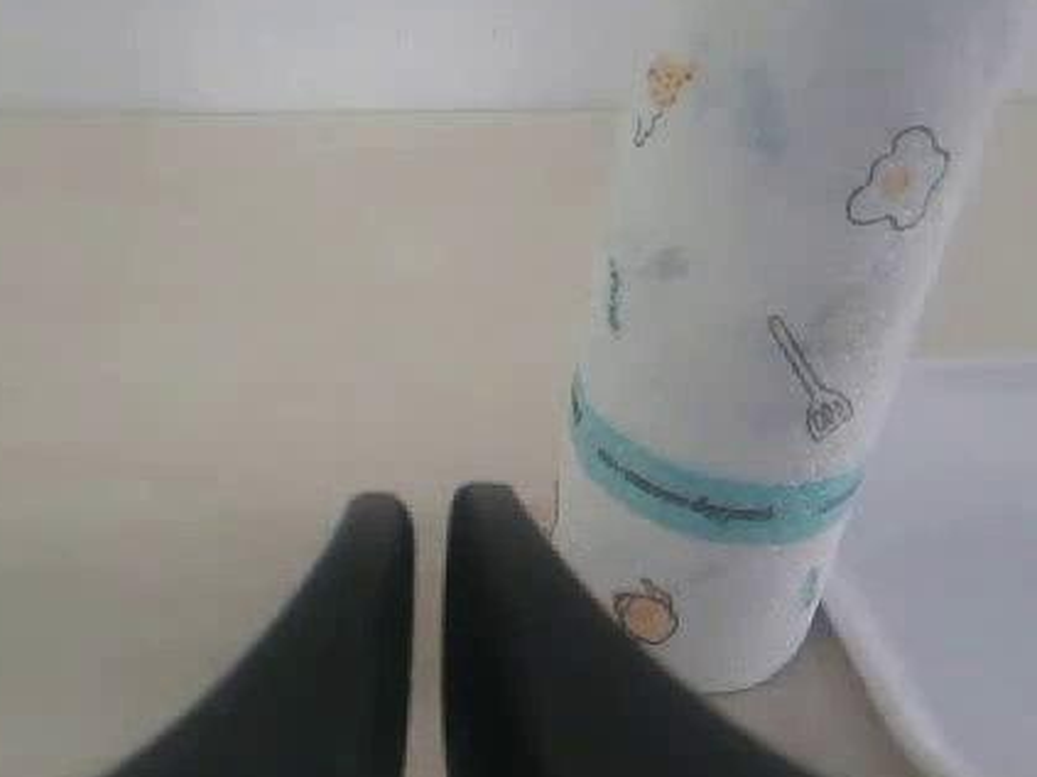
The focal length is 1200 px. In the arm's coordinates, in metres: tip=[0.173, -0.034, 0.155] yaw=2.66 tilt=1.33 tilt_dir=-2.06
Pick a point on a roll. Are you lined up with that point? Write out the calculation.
Roll: pixel (766, 290)
Where the gripper would land, going straight down: below the picture
Gap right in the picture ≈ 0.076 m
Gap up in the picture ≈ 0.144 m
Picture right, in the arm's axes = (cos(yaw), sin(yaw)) = (cos(2.66), sin(2.66)) = (-0.886, 0.463)
Picture up, in the arm's axes = (-sin(yaw), cos(yaw)) = (-0.463, -0.886)
Move = gap right × picture right + gap up × picture up = 0.076 × (-0.886, 0.463) + 0.144 × (-0.463, -0.886) = (-0.134, -0.092) m
New position = tip + move = (0.173, -0.034) + (-0.134, -0.092) = (0.039, -0.126) m
Distance to move = √((-0.134)² + (-0.092)²) = 0.163 m
Lined up (within 0.02 m)? 0.163 ≥ 0.02, so no
